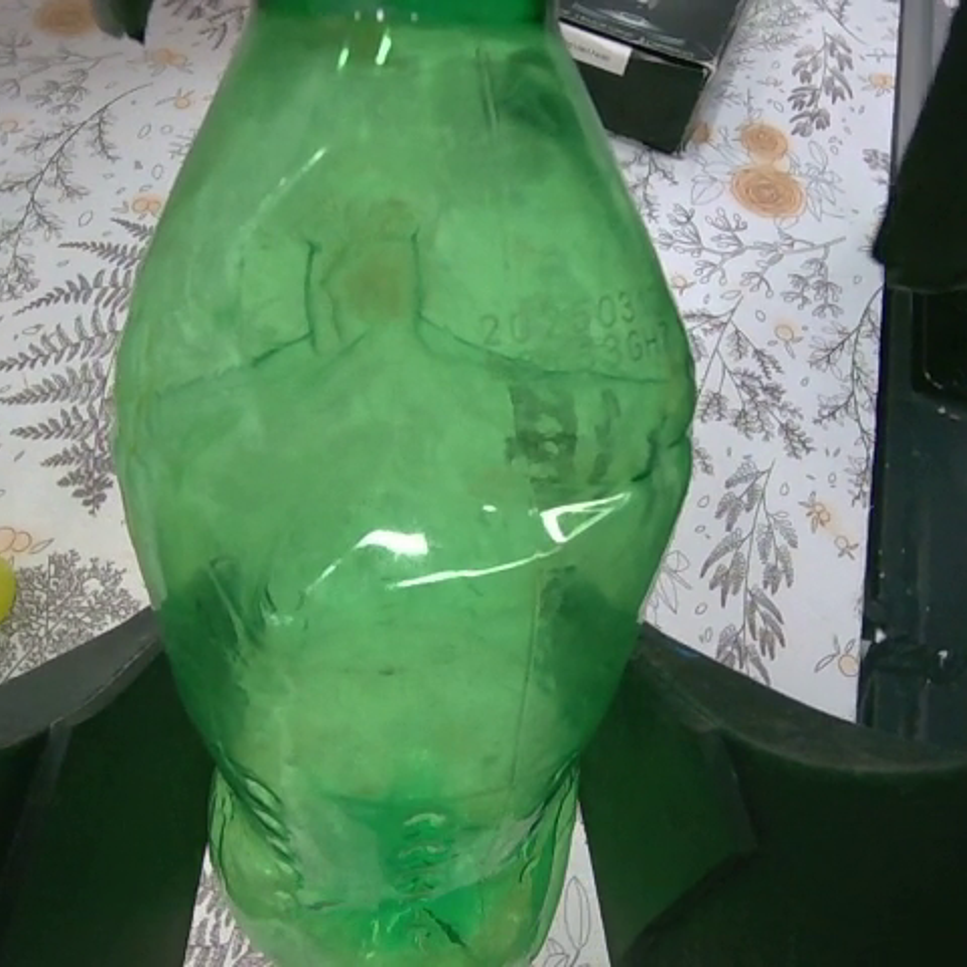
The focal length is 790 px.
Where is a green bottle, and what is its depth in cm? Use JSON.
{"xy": [403, 387], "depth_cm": 6.5}
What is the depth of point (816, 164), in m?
0.431
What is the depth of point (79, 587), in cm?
29.4
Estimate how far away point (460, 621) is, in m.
0.070
